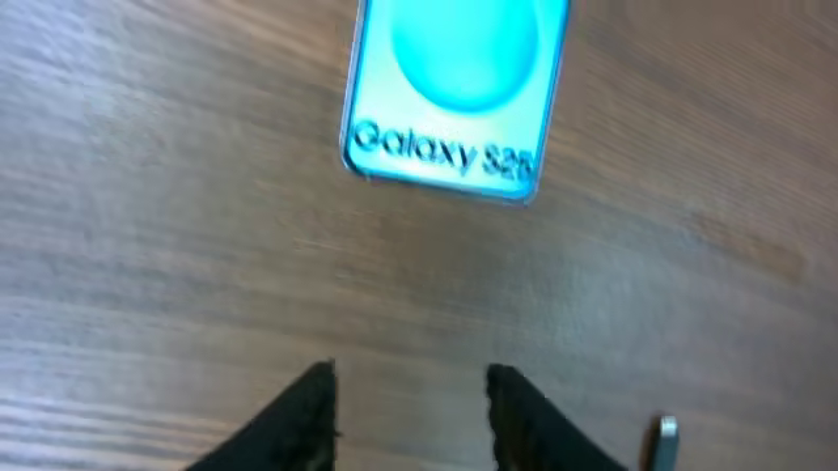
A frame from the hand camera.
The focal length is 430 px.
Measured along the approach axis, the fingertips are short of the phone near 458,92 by 8 cm.
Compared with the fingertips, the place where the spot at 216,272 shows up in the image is higher.
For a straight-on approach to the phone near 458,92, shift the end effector 1 cm to the right and 5 cm up.
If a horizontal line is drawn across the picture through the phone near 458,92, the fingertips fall below it.
